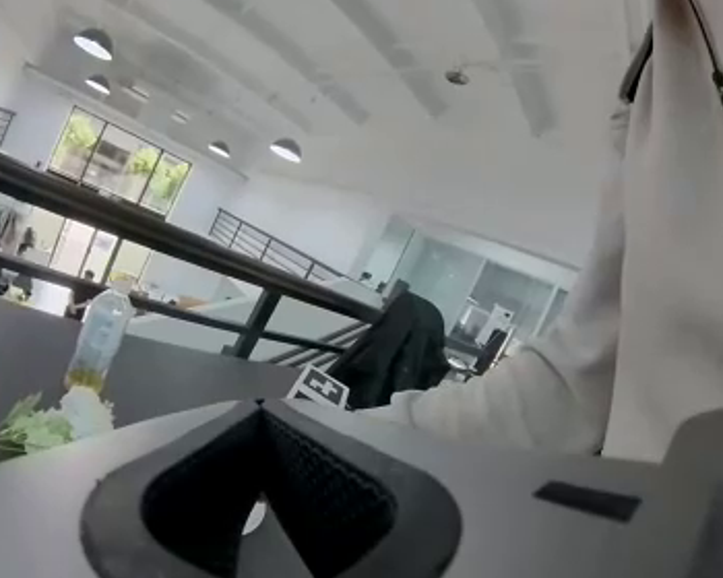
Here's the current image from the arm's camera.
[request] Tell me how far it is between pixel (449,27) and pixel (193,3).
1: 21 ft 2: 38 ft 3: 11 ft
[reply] 3
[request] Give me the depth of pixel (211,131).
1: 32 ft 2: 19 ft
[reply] 2
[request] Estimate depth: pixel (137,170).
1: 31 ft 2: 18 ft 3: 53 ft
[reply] 2
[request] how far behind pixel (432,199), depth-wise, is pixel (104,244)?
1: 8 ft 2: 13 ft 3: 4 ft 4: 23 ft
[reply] 3
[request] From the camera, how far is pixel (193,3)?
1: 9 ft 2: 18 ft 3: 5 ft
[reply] 1
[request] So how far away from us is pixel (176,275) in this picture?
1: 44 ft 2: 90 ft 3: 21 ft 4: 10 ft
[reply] 3
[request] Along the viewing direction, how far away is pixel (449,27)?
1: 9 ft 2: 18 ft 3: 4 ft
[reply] 1
